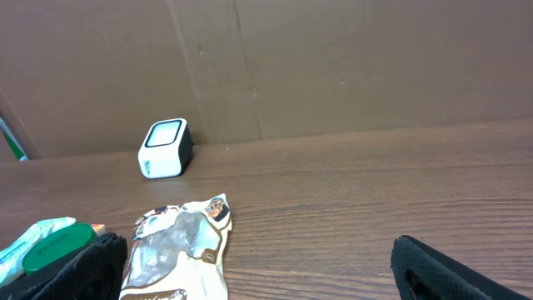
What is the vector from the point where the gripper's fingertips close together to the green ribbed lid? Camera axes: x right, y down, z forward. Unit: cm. (-20.6, 6.1, 19.7)
